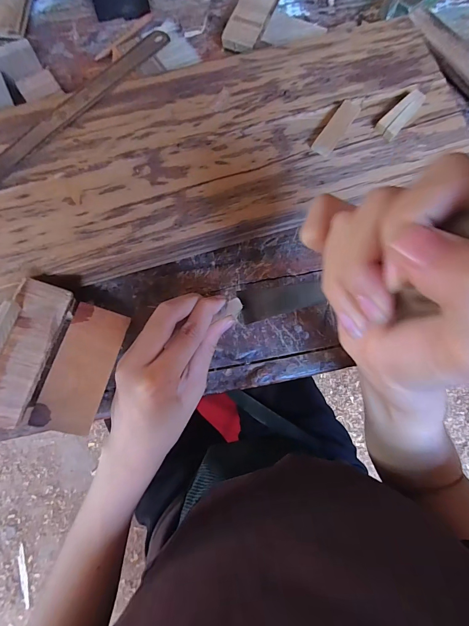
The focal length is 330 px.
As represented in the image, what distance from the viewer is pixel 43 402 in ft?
0.79

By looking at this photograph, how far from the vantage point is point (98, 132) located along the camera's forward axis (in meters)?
0.26

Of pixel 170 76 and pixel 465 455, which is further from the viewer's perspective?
pixel 465 455

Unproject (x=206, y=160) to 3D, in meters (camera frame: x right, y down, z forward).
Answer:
(-0.022, -0.120, 0.256)

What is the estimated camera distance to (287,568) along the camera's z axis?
0.21 m

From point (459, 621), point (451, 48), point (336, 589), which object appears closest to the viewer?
point (459, 621)

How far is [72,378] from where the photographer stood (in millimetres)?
250

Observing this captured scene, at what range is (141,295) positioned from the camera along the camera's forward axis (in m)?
0.29

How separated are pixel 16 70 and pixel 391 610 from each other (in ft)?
1.61

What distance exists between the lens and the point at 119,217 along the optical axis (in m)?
0.25

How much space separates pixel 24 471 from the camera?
105.6cm

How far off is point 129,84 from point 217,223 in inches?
5.56

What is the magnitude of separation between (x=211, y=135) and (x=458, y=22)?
33.6 cm

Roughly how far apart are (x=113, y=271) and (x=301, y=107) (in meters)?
0.20

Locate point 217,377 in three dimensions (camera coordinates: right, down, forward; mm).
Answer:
(-16, 58, 291)

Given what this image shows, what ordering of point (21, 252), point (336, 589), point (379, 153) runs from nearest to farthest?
point (336, 589)
point (21, 252)
point (379, 153)

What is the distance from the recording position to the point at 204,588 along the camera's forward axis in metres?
0.21

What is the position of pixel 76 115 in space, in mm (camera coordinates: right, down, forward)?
(-125, -157, 259)

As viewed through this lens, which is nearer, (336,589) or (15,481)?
(336,589)

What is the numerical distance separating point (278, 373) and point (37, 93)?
340mm

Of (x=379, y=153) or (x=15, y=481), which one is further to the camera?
(x=15, y=481)

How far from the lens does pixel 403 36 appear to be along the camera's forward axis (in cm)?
28.4

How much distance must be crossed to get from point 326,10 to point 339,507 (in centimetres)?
49.0
